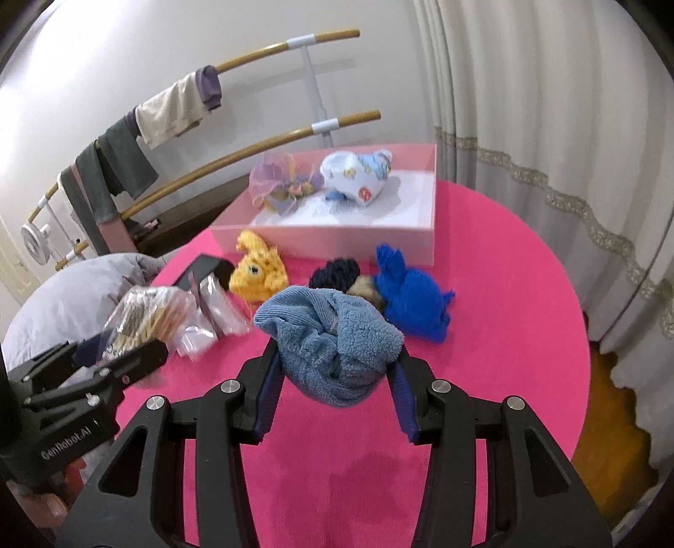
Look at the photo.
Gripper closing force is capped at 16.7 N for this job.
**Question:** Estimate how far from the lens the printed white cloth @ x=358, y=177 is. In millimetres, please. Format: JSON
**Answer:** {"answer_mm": 305}

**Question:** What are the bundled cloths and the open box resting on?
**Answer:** They are on a round table with a bright pink top.

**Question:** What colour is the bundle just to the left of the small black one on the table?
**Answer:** Yellow

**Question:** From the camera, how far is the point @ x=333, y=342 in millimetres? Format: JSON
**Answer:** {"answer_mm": 95}

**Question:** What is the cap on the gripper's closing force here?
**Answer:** 16.7 N

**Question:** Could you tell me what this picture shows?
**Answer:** A black two-fingered gripper holds a bundled cloth above a round table with other bundles, some plastic packaging and an open box on it, while clothes hang on a rack behind.

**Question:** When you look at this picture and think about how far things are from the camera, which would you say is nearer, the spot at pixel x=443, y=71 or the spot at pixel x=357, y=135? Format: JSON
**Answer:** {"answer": "spot at pixel x=443, y=71"}

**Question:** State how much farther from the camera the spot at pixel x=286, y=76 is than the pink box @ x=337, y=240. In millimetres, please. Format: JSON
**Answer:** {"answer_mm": 875}

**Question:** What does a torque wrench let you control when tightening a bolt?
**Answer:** How much torque is applied

